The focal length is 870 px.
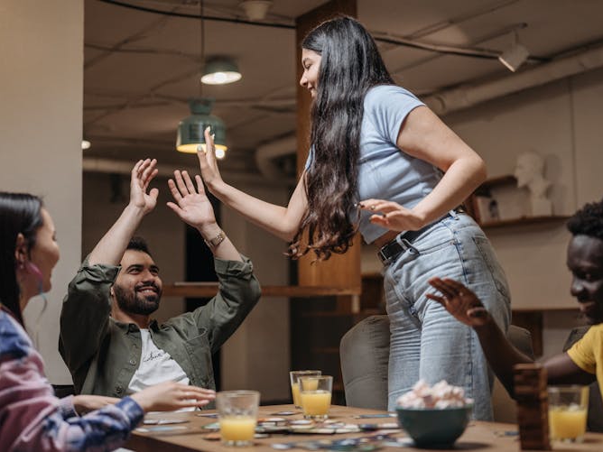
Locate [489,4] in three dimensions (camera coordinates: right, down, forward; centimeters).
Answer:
(119, -140, 547)

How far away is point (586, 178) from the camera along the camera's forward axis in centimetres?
658

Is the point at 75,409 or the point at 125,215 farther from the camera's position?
the point at 125,215

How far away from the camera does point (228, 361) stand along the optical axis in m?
10.6

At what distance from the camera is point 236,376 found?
10541mm

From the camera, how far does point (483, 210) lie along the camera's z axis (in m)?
7.26

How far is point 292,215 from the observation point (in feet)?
7.83

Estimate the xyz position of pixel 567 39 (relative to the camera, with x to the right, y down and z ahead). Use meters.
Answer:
(1.90, -1.33, 6.20)

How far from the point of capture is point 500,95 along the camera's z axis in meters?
6.86

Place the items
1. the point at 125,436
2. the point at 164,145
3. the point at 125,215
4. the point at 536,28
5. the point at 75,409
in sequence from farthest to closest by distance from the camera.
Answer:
the point at 164,145 → the point at 536,28 → the point at 125,215 → the point at 75,409 → the point at 125,436

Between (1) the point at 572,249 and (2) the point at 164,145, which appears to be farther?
(2) the point at 164,145

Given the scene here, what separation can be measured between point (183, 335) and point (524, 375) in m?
1.78

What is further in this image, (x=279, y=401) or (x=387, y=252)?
(x=279, y=401)

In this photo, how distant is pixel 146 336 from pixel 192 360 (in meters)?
0.18

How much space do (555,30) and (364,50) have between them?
417 centimetres

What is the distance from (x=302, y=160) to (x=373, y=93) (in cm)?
248

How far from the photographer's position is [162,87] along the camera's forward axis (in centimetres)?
731

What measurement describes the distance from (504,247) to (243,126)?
3011 mm

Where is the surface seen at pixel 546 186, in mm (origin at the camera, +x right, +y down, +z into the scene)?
(1906, -309, 6747)

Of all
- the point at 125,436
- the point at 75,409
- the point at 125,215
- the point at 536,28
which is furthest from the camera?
the point at 536,28

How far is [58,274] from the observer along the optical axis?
127 inches

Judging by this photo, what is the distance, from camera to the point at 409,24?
228 inches

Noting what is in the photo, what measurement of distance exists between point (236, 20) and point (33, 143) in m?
2.64
